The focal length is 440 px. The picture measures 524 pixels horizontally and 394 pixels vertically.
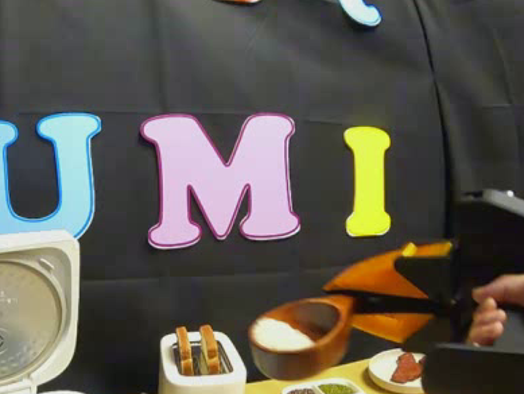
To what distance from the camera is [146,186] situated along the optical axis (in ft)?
2.764

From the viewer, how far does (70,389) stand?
2.513ft

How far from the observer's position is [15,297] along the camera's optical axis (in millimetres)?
447

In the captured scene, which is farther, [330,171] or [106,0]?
[330,171]

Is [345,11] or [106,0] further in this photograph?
[345,11]

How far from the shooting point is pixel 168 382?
570 millimetres

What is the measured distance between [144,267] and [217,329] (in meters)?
0.228

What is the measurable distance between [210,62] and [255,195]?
33.3 cm

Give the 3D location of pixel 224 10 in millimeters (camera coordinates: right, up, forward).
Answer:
(-41, 487, 940)

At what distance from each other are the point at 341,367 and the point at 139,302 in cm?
51.2

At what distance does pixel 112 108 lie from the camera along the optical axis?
81.9 cm

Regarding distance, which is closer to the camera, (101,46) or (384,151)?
(101,46)

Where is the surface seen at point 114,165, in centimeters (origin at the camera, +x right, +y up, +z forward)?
(-28.8, 7.3, 81.7)

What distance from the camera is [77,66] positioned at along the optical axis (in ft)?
2.593

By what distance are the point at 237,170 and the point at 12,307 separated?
1.896ft

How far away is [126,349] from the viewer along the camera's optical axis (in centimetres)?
82.0

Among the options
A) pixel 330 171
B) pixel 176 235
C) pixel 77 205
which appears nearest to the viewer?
pixel 77 205

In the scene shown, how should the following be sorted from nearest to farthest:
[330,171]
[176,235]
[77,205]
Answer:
[77,205] → [176,235] → [330,171]

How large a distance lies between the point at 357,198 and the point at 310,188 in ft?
0.472

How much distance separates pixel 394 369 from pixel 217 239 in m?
0.533

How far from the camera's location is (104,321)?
802 millimetres

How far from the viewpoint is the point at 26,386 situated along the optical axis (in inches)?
18.66

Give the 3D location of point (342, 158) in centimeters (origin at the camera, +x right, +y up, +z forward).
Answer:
(20.1, 10.2, 103.0)
